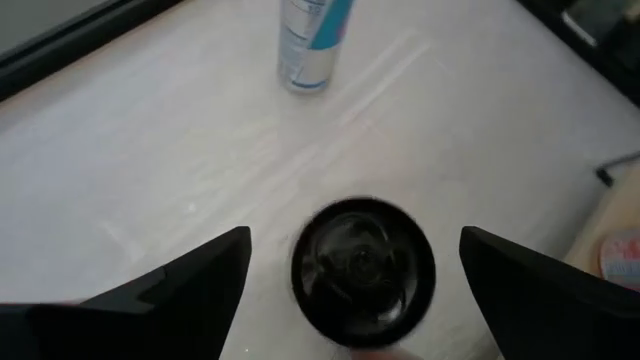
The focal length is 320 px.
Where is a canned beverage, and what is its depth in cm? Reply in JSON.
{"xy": [314, 19], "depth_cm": 22.0}
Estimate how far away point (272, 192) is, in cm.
28.0
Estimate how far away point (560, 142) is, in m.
0.34
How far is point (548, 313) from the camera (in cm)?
6.9
